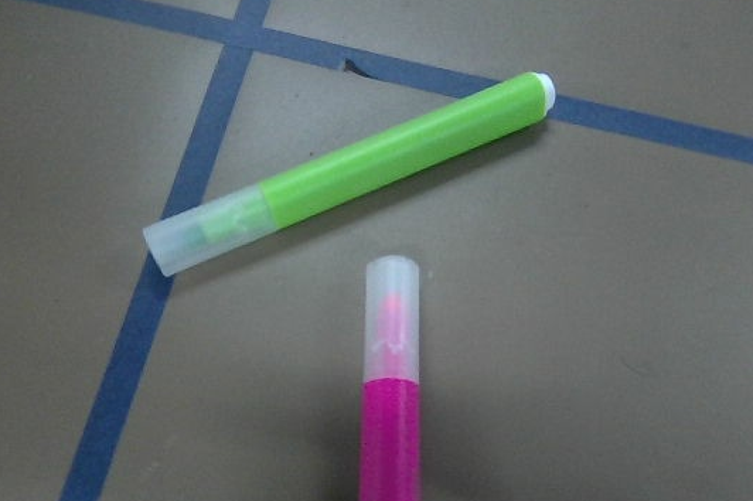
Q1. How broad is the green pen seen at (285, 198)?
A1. The green pen seen at (285, 198) is approximately 0.014 m in width.

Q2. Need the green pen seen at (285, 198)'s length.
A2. The object referred to as the green pen seen at (285, 198) is roughly 0.131 m long.

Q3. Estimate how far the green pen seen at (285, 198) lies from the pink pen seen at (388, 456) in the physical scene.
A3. Taking depth into account, the pink pen seen at (388, 456) and the green pen seen at (285, 198) are 0.079 m apart.

